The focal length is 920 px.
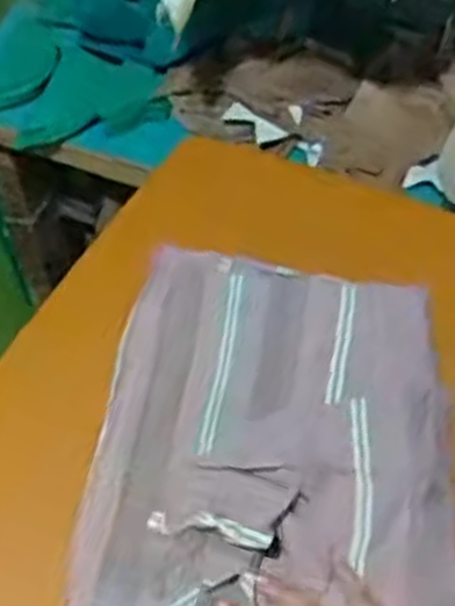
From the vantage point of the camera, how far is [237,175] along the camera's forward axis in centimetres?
77.5

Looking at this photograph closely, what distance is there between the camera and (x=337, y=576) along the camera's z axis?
1.852 ft

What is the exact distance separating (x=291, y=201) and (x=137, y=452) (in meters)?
0.285

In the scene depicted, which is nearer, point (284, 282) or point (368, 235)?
point (284, 282)

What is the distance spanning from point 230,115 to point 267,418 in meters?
0.406

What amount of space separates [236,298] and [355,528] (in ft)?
0.590

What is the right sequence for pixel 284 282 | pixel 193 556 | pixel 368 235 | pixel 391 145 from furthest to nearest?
pixel 391 145 → pixel 368 235 → pixel 284 282 → pixel 193 556

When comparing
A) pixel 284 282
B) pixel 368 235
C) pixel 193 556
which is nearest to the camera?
pixel 193 556

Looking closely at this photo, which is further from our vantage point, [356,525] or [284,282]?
[284,282]

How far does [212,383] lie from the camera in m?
0.614

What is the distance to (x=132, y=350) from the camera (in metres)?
0.613

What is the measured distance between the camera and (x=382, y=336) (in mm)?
655

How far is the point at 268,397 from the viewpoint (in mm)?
615

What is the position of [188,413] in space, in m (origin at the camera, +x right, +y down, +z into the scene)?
(-0.025, 0.072, 0.595)

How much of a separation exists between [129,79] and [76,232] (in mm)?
321

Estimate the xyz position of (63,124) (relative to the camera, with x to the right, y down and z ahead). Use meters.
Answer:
(-0.165, -0.179, 0.944)

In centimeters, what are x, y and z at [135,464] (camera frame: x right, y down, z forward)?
(-5.6, 10.0, 57.0)

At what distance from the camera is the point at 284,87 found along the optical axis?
3.035 ft

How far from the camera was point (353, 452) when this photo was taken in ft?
1.929

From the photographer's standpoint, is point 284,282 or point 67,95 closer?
point 284,282

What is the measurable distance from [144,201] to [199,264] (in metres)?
0.126

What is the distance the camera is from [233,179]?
77.2 cm

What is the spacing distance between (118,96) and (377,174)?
0.895 feet
